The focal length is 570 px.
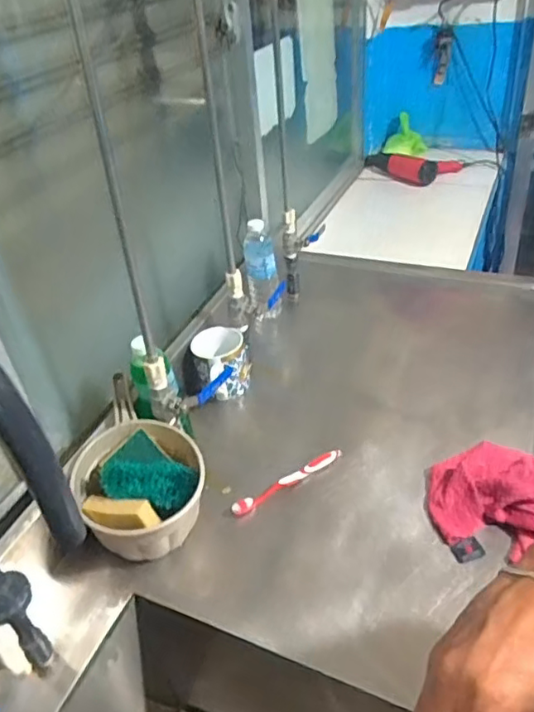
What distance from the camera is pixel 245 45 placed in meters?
1.062

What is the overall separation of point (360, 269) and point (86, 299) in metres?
0.618

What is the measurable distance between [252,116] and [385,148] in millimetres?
901

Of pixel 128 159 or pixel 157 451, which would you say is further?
pixel 128 159

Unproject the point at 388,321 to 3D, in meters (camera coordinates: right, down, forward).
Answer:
(0.239, -0.068, 1.124)

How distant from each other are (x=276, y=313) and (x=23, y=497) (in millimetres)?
591

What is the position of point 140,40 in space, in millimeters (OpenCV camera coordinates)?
(-261, -650, 1152)

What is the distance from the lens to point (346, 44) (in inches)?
63.81

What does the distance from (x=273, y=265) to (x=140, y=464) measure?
1.649 feet

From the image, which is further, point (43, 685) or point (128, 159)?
point (128, 159)

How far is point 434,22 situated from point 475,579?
1.696m

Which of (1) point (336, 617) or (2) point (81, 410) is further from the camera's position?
(2) point (81, 410)

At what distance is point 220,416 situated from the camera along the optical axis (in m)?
0.980

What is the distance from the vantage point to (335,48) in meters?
1.604

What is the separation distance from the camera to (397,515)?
2.602 feet

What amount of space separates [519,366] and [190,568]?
0.659 metres

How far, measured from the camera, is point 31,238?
91.9 centimetres

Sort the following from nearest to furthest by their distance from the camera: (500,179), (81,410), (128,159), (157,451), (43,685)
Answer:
(43,685) → (157,451) → (81,410) → (128,159) → (500,179)

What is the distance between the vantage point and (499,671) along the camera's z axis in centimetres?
31.7

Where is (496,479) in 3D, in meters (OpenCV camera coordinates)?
(0.301, 0.162, 0.759)

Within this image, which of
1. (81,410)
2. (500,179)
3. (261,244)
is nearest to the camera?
(81,410)

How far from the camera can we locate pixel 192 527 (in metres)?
0.784

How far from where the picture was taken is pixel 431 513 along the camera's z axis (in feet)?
2.559
